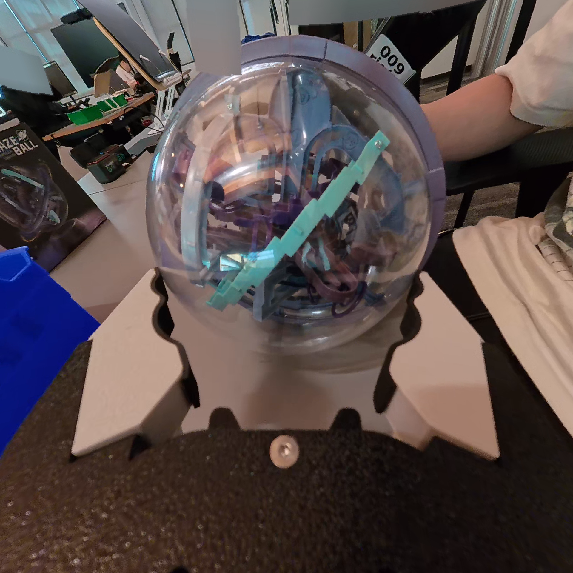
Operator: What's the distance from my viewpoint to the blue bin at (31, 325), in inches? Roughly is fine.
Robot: The depth is 7 in.
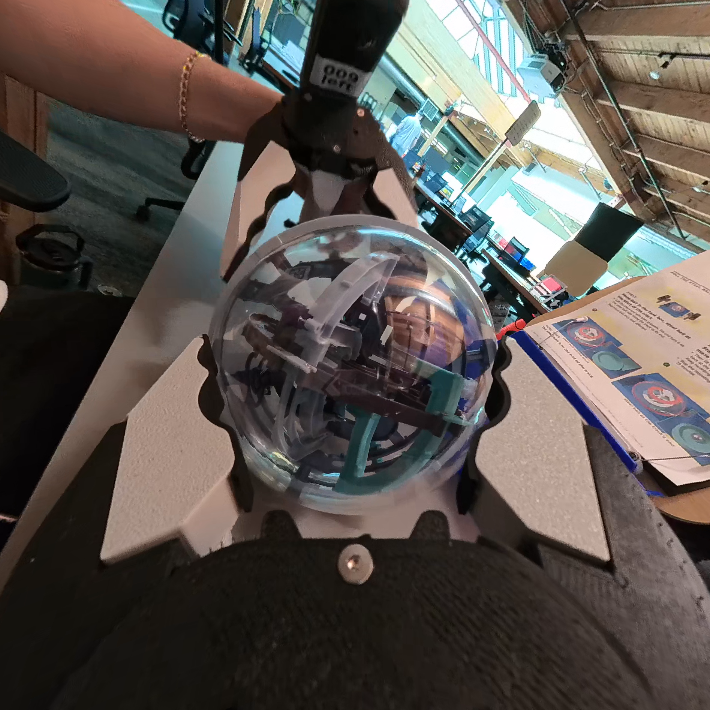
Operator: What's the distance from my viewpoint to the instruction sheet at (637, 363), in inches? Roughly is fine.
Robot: The depth is 17 in.
